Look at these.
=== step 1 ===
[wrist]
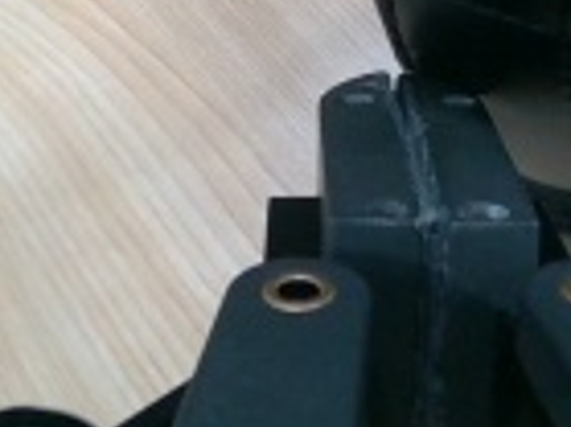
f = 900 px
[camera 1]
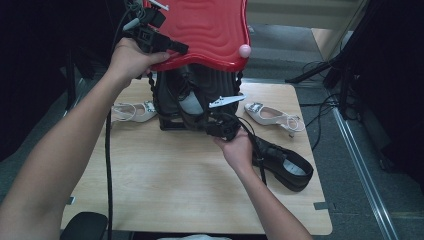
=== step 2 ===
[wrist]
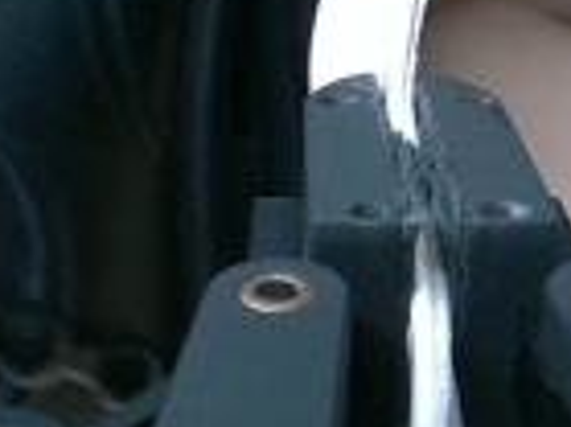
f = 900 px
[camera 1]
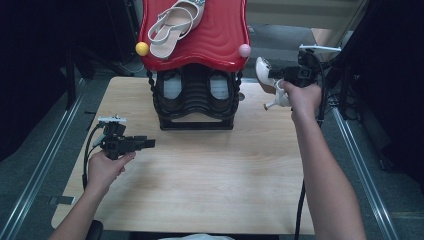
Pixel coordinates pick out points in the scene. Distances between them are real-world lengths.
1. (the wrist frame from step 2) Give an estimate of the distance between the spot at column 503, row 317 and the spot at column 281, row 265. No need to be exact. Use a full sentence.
The spot at column 503, row 317 and the spot at column 281, row 265 sit about 0.02 m from each other.
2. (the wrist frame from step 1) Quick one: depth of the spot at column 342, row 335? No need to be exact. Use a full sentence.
Looking through the camera, the spot at column 342, row 335 is about 0.07 m away.
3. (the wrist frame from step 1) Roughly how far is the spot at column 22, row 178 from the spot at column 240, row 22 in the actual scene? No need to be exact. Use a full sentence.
A straight line from the spot at column 22, row 178 to the spot at column 240, row 22 would be 0.10 m long.
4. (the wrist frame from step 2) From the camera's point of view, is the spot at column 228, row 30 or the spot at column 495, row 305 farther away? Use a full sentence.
Of the spot at column 495, row 305 and the spot at column 228, row 30, the more remote from the camera is the spot at column 228, row 30.
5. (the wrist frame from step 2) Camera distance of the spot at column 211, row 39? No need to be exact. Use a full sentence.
The scene depth at the spot at column 211, row 39 is 0.24 m.
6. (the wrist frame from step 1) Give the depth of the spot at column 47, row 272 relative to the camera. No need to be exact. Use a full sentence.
The scene depth at the spot at column 47, row 272 is 0.31 m.
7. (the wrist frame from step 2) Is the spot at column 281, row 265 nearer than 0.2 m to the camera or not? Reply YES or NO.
YES
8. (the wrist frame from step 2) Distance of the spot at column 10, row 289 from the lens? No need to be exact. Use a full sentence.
Relative to the camera, the spot at column 10, row 289 sits at a depth of 0.22 m.
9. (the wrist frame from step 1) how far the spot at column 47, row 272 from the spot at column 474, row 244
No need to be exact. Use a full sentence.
distance from the spot at column 47, row 272 to the spot at column 474, row 244 is roughly 0.25 m
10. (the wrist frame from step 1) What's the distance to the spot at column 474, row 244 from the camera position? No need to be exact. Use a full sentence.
From the look of it, the spot at column 474, row 244 is 0.08 m from the camera.
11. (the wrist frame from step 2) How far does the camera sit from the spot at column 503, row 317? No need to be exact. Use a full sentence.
The spot at column 503, row 317 appears at a camera distance of 0.08 m.
